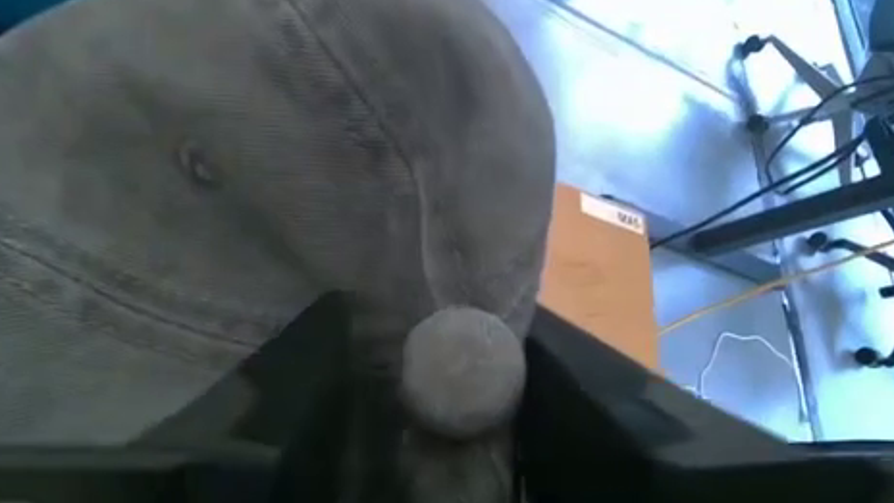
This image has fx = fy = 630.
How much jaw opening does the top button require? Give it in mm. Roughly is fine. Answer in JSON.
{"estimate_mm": 16}
